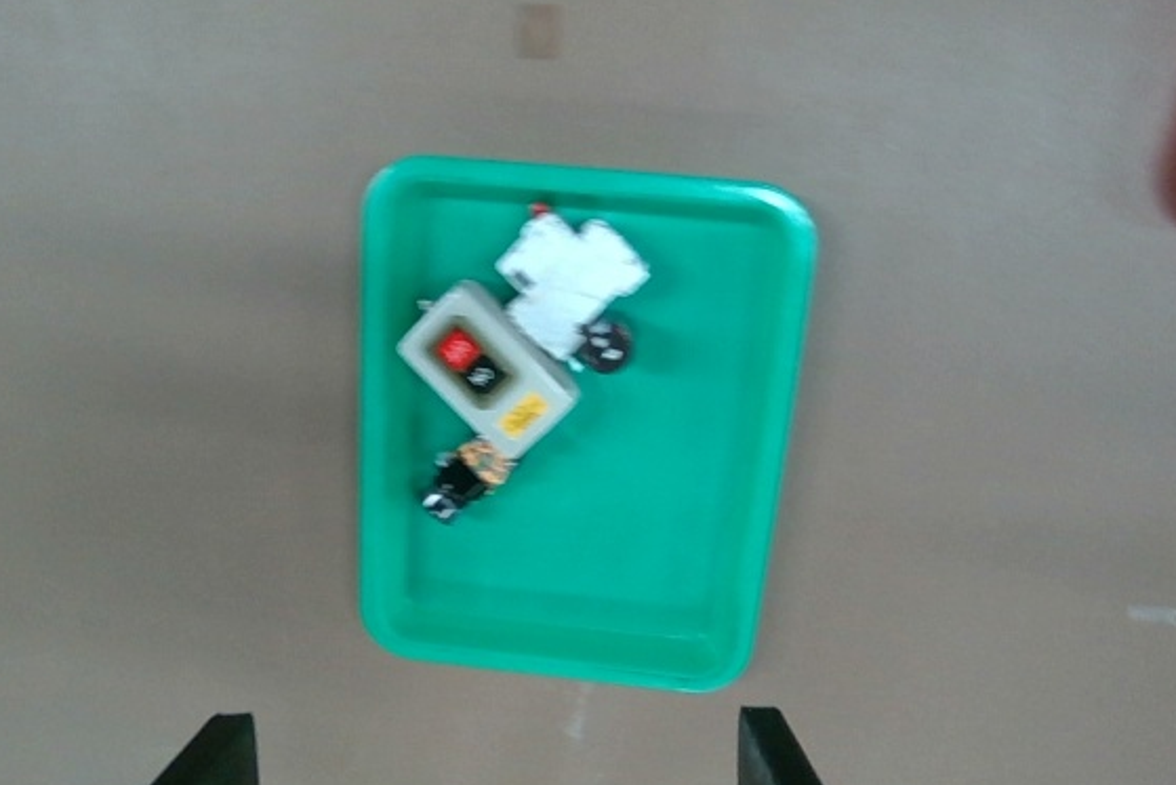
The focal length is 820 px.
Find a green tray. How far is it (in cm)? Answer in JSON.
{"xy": [615, 567], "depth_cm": 55.7}
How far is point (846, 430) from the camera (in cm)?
51.8
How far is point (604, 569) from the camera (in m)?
0.559
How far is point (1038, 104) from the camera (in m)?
0.455
